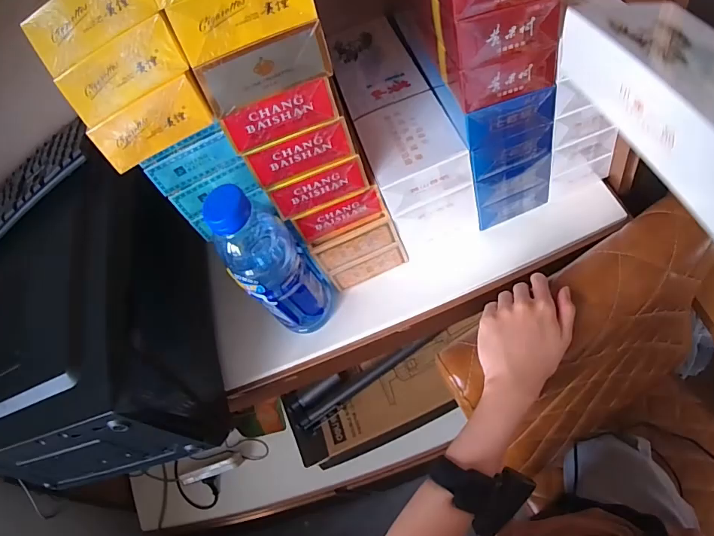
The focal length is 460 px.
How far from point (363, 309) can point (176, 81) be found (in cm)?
32.3

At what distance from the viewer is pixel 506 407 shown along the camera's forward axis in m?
0.357

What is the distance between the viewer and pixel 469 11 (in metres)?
0.281

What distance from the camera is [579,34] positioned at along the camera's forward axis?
8.72 inches

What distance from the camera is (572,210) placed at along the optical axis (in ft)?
1.688

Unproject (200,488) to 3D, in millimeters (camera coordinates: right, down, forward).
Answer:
(-417, 530, 999)

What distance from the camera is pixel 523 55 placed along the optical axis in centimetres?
32.1

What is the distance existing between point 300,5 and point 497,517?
1.386 feet

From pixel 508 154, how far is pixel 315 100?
0.201 meters

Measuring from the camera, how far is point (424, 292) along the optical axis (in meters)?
0.525

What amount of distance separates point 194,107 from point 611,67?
0.875ft

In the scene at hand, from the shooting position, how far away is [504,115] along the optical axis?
372mm

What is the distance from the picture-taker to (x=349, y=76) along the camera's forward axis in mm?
499

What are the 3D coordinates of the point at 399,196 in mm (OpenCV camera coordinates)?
(39, -67, 430)

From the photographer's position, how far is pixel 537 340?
373mm

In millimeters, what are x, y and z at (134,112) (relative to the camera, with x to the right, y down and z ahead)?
(-161, -96, 281)
